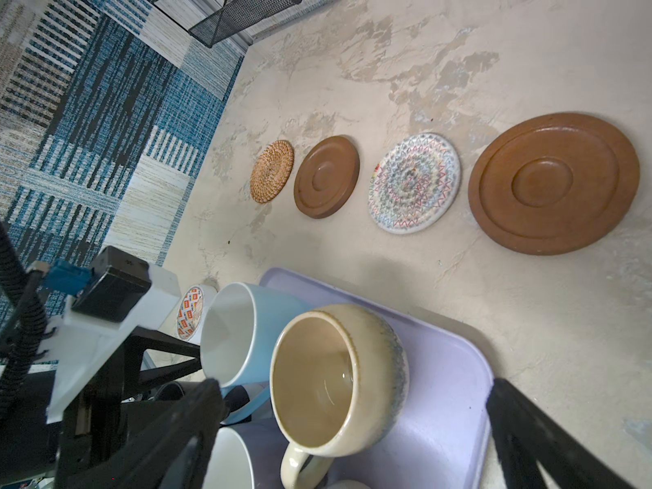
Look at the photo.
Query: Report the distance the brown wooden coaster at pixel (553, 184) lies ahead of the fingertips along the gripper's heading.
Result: 15.1 cm more.
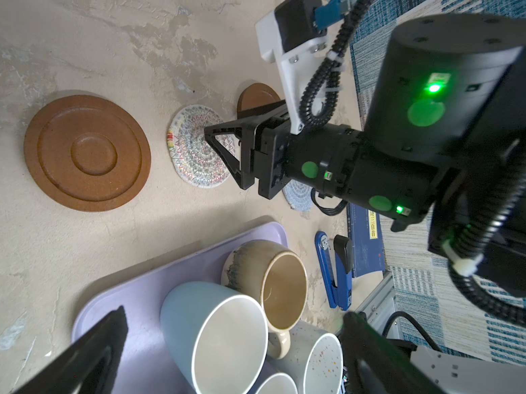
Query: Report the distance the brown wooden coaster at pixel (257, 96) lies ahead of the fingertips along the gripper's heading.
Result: 33.9 cm more.
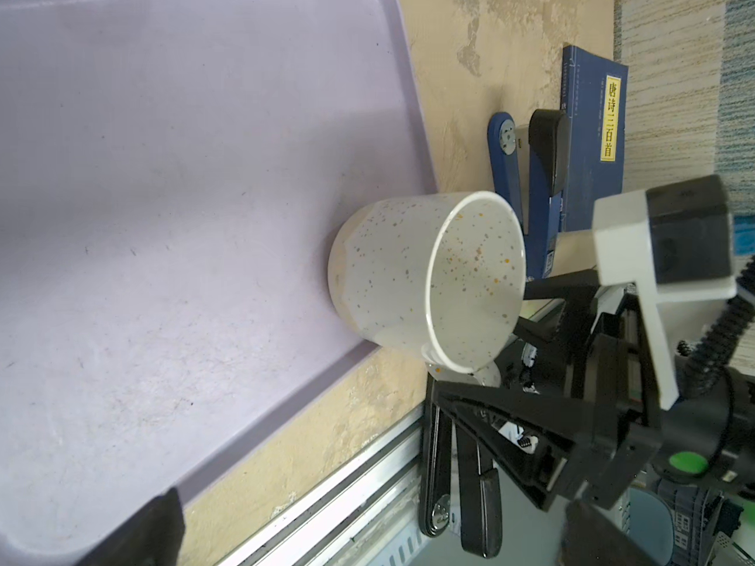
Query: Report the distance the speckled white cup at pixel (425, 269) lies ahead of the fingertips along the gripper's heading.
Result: 10.8 cm more.
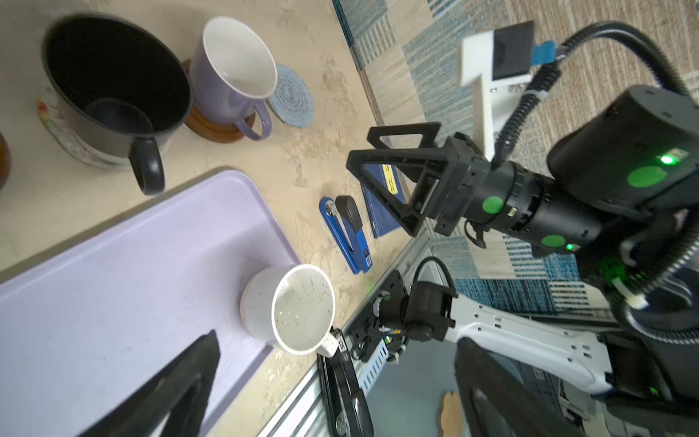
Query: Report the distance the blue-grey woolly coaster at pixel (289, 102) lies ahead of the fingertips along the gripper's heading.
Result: 40.1 cm more.
